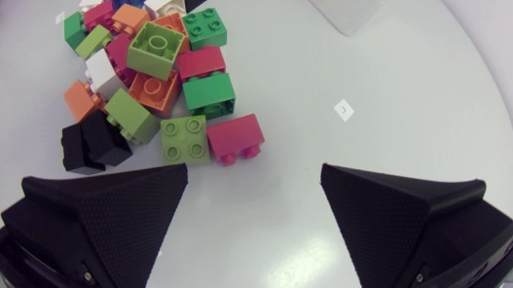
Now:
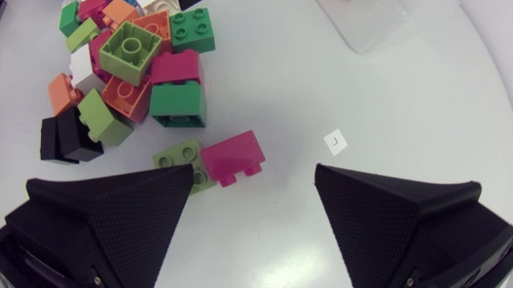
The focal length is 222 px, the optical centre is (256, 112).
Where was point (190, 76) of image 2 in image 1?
[216, 67]
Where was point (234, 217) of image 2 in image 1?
[273, 189]
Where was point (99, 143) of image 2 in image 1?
[129, 143]
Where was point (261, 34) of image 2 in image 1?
[263, 27]
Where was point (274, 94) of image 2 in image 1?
[285, 77]
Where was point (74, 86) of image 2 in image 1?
[95, 90]
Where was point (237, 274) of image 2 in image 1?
[285, 244]
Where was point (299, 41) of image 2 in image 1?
[296, 30]
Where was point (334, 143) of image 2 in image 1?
[343, 111]
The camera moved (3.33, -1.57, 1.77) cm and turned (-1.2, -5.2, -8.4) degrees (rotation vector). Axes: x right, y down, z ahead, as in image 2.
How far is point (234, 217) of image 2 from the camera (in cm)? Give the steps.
In image 1: (273, 189)
Lens distortion: too large to triangulate
Estimated depth ≈ 13.7 cm
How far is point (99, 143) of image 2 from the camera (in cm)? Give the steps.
In image 1: (129, 143)
Lens distortion: too large to triangulate
Estimated depth ≈ 13.7 cm
